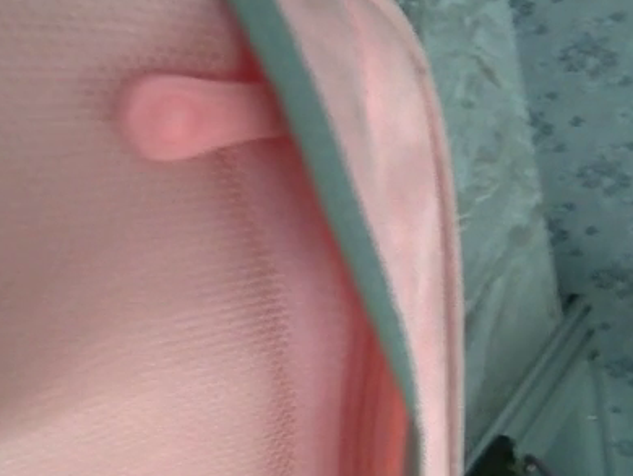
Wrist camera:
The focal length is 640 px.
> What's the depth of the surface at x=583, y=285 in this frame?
0.693 m.
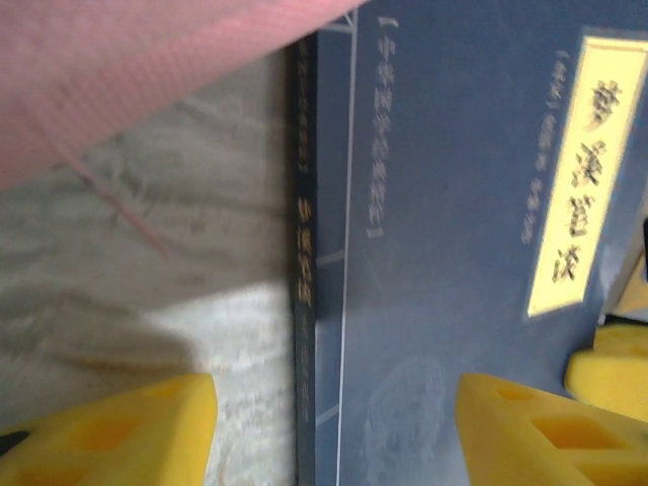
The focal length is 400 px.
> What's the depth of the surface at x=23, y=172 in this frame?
0.062 m.
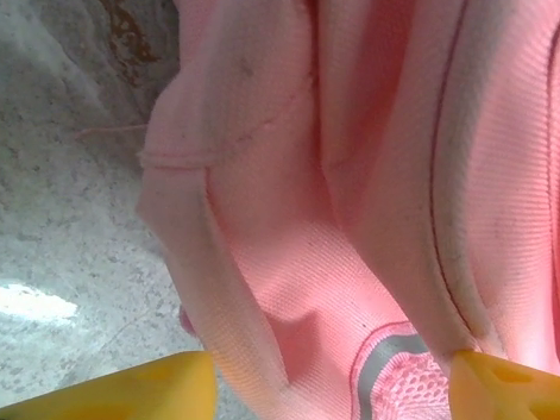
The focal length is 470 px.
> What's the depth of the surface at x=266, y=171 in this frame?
0.083 m.
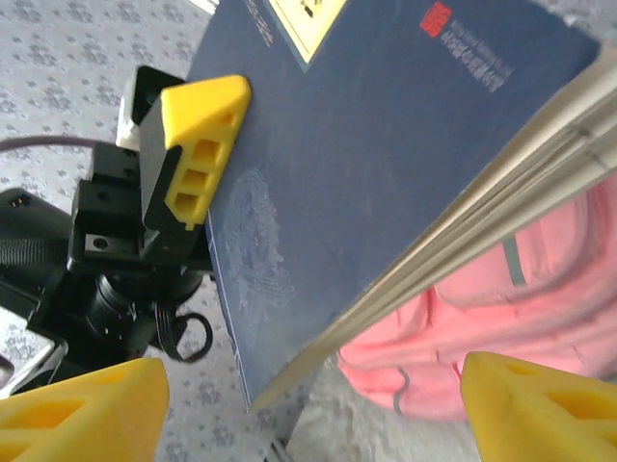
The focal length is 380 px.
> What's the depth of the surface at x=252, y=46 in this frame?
0.152 m.
